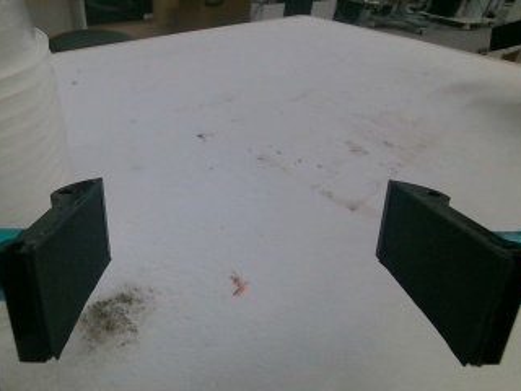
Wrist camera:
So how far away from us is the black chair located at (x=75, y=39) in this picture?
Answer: Looking through the camera, the black chair located at (x=75, y=39) is about 120.0 centimetres away.
